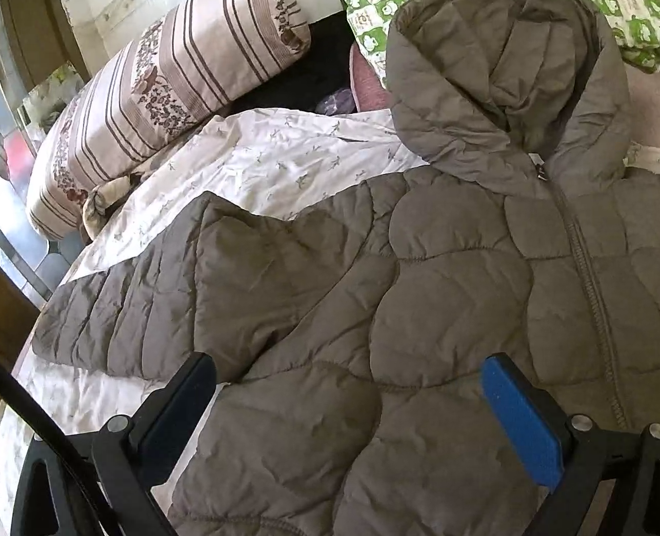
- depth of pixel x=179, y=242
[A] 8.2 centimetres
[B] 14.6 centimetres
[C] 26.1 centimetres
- [C]
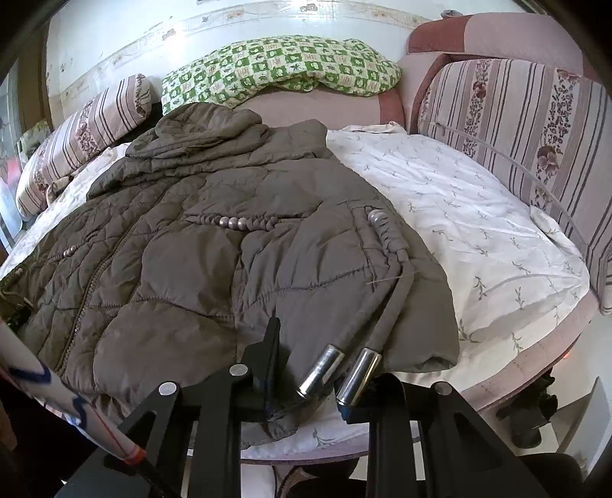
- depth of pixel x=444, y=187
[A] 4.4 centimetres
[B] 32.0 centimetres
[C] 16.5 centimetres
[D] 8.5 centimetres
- [B]
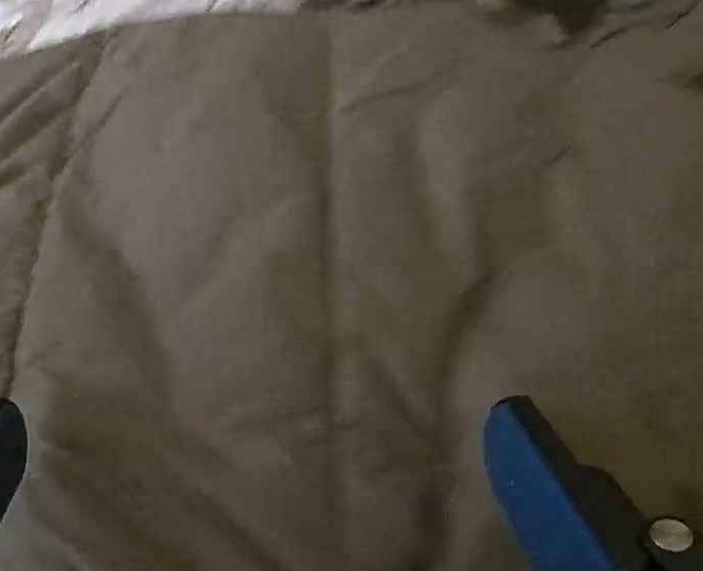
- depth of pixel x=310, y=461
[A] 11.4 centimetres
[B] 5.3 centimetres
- [A]
